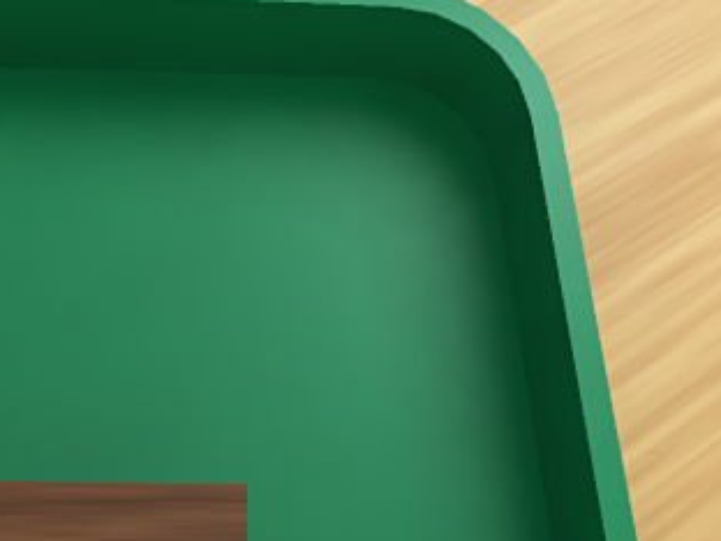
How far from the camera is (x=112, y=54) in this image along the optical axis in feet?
0.769

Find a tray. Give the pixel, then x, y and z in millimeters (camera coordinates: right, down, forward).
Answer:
[56, 317], at (-55, 9, 216)

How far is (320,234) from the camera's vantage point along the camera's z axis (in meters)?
0.234

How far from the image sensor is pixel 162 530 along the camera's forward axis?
0.150m

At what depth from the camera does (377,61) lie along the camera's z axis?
0.246 m

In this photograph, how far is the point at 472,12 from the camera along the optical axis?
0.764 ft

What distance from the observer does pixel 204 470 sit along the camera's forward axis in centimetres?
21.0

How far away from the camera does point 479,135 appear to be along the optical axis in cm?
24.9

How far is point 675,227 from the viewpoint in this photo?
0.838 feet
